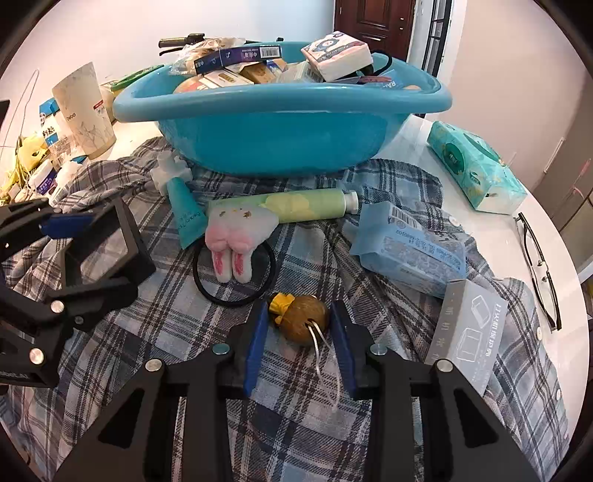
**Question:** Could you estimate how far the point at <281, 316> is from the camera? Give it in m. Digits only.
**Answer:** 0.118

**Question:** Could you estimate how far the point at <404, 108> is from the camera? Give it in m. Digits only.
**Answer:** 0.093

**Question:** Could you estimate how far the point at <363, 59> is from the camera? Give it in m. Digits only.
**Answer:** 0.141

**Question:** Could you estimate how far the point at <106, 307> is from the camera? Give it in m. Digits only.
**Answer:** 0.081

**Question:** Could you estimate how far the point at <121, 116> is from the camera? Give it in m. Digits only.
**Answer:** 0.099

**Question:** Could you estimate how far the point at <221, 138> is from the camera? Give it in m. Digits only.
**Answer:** 0.126

